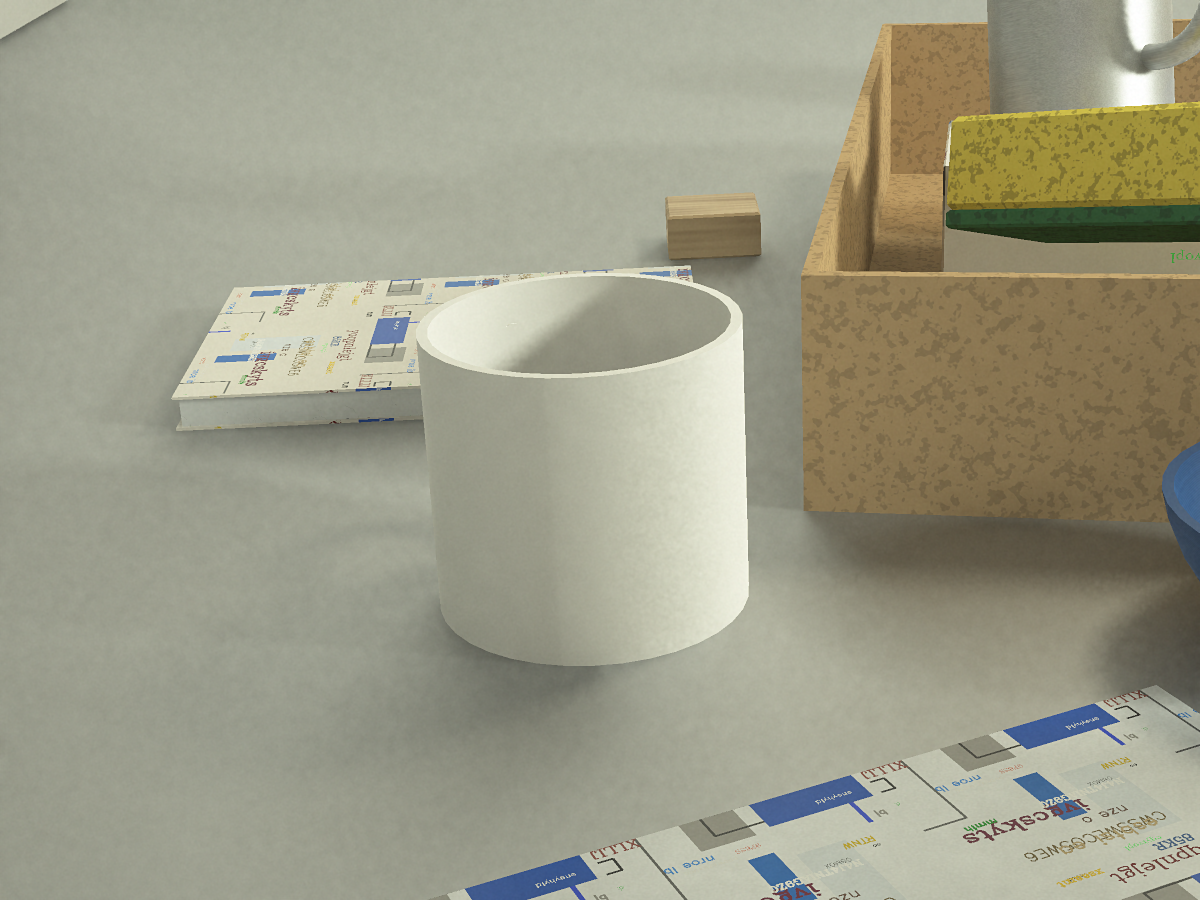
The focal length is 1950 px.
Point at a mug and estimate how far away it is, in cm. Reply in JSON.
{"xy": [587, 465], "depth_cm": 48.9}
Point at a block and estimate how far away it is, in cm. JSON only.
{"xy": [713, 226], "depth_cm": 83.9}
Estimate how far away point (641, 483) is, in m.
0.494
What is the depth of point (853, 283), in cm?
56.5
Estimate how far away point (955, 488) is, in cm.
58.3
